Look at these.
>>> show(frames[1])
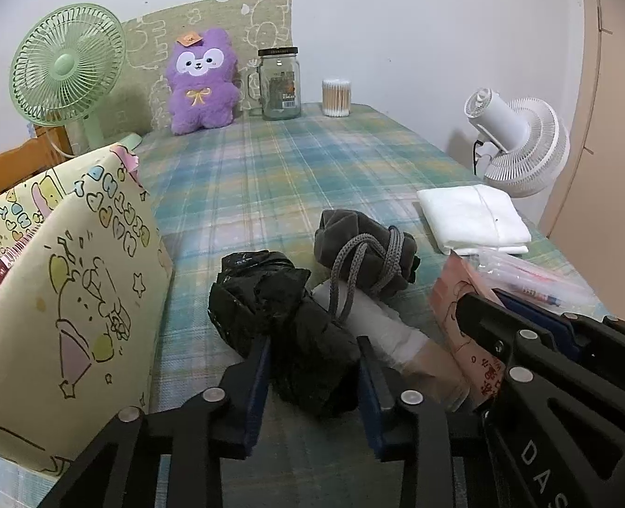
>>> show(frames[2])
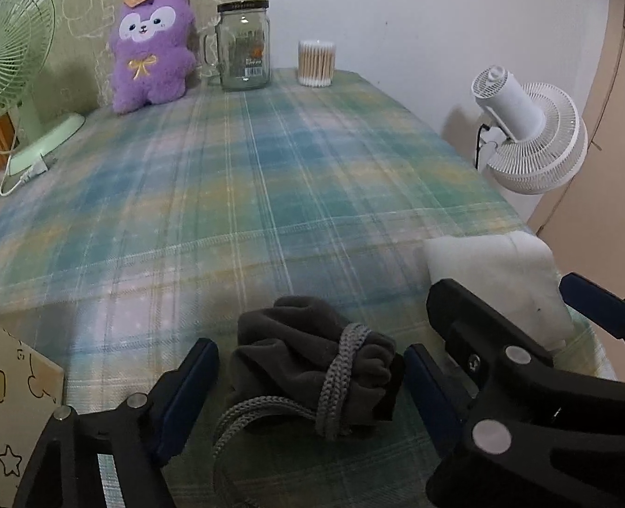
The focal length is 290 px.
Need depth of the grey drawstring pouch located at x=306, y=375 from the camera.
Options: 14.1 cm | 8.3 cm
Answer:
8.3 cm
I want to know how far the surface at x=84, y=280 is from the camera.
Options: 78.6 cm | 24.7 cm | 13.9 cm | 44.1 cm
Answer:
13.9 cm
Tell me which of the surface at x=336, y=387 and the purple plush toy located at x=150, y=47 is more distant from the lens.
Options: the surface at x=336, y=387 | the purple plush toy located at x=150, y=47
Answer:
the purple plush toy located at x=150, y=47
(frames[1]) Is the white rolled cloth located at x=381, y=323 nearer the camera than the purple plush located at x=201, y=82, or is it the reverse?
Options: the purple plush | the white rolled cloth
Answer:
the white rolled cloth
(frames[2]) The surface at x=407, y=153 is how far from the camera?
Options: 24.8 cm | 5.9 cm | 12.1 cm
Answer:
24.8 cm
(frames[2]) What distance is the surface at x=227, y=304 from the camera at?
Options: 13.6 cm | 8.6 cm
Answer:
13.6 cm
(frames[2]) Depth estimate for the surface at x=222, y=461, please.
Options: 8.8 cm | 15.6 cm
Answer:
8.8 cm
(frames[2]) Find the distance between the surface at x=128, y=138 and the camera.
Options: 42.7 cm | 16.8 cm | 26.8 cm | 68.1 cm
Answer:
26.8 cm
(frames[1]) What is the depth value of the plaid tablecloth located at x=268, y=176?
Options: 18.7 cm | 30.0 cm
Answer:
30.0 cm
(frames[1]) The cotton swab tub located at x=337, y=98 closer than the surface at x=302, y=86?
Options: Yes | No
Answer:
Yes
